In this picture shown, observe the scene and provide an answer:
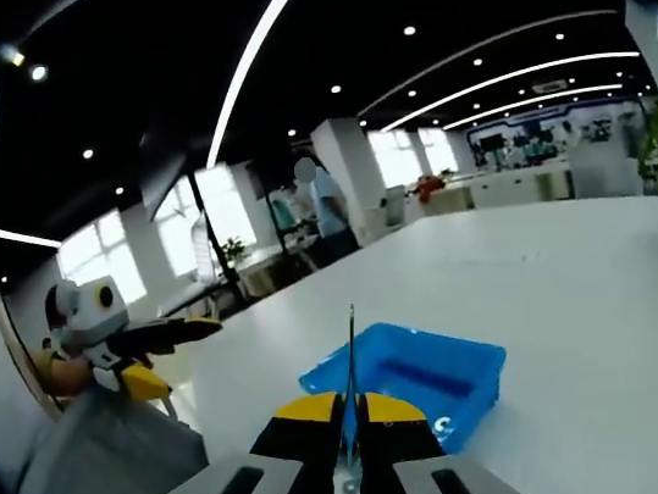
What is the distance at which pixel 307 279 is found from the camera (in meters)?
0.864

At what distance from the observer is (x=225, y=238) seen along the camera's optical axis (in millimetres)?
4196

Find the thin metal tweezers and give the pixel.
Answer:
(350,340)

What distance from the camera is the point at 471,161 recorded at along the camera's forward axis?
5.051m

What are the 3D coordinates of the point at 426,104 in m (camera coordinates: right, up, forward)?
(1.961, 3.039, 4.518)

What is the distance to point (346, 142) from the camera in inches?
156.57

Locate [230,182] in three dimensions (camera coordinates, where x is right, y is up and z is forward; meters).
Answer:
(-1.785, 1.180, 4.313)

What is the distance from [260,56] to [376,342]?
293.6 centimetres

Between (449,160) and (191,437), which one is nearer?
(191,437)

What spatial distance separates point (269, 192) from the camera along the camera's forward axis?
1891mm

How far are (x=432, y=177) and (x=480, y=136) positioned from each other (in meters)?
3.107

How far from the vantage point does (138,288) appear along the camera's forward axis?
3390mm

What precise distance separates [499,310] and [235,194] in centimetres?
461.2

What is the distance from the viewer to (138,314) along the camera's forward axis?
332.2cm

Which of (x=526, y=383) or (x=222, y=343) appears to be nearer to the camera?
(x=526, y=383)

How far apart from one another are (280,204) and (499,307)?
6.014 feet

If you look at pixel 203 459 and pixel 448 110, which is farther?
pixel 448 110

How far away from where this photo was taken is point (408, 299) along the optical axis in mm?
443
